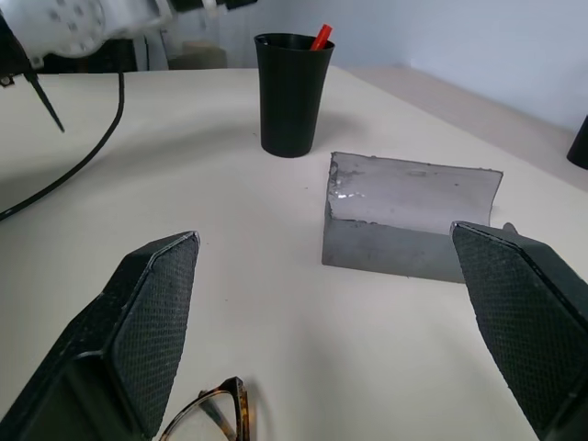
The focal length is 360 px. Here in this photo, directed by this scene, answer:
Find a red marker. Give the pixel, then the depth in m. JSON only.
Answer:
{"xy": [321, 37], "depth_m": 0.379}

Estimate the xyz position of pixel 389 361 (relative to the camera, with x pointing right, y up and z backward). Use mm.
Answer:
(55, -80, -204)

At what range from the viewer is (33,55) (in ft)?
0.840

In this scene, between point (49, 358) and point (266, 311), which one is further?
point (266, 311)

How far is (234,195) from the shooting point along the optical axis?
332 mm

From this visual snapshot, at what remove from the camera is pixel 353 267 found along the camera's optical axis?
265mm

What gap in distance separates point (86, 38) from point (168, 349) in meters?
0.281

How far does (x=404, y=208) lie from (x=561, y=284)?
0.274m

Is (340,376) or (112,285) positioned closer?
(112,285)

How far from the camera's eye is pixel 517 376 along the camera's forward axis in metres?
0.072

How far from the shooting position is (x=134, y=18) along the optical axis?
0.279 meters

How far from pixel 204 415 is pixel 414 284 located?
162 mm

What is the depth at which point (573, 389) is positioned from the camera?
0.060 meters

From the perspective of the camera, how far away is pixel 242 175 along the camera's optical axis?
1.191ft

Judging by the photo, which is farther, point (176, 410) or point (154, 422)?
point (176, 410)

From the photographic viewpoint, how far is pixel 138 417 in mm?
64

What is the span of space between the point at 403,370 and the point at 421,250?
8.7 cm

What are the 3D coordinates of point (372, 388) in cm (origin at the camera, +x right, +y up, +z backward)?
(4.3, -8.9, -19.0)
